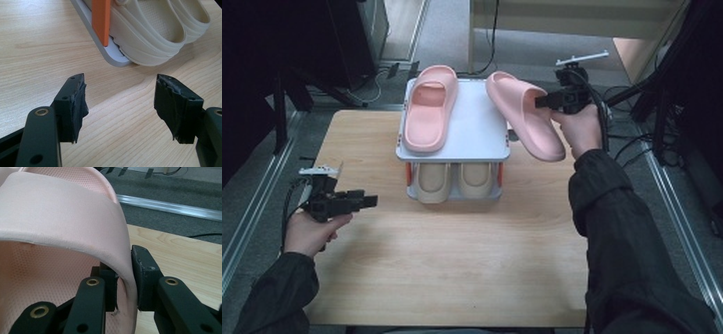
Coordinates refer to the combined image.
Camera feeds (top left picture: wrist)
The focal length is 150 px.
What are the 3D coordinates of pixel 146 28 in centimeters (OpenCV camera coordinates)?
(4.3, -6.5, 18.1)

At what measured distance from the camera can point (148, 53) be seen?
0.19 m

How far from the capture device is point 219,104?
11.27 inches

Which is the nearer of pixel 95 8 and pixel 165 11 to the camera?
pixel 95 8

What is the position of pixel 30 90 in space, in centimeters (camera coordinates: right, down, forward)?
(-8.5, 0.7, 15.4)

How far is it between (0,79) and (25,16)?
0.09 m

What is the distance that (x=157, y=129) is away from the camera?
0.20m

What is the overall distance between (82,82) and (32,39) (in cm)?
12.7

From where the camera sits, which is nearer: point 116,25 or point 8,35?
point 8,35

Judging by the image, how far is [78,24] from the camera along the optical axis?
22.2 cm

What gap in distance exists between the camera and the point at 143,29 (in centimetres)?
18.3

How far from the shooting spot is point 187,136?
0.08 meters

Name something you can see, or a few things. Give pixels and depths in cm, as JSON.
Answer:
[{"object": "orange rack post", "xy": [102, 21], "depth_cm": 19.3}]

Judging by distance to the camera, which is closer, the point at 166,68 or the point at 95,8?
the point at 95,8

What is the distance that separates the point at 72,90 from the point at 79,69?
0.371ft

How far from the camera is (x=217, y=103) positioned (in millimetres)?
284

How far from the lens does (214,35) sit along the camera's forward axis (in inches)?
16.26

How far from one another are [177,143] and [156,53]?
12.4 centimetres
